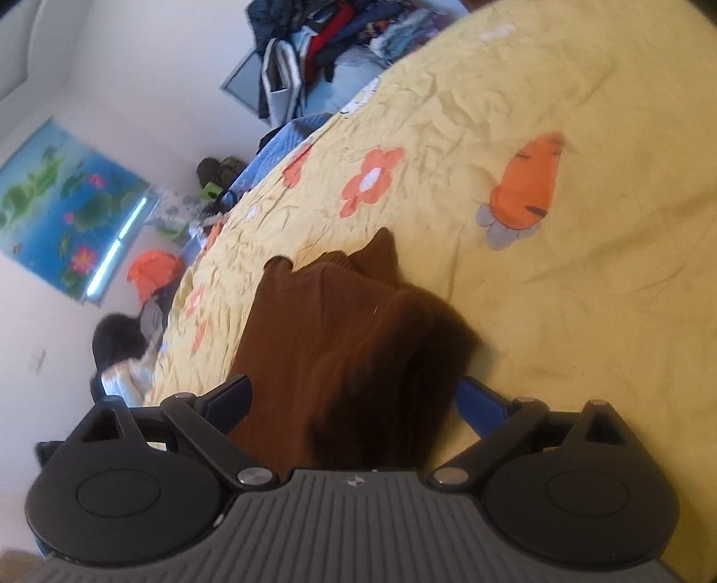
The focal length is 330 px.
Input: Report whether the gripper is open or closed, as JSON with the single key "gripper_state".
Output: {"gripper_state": "open"}
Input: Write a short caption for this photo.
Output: Gripper over a crumpled brown cloth
Input: please estimate depth for the surface at (188, 84)
(Unit: millimetres) Leave out the unit.
Output: 2058
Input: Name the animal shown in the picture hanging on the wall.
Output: The picture on the wall shows pink flowers and green leaves, with no animal that can be made out.
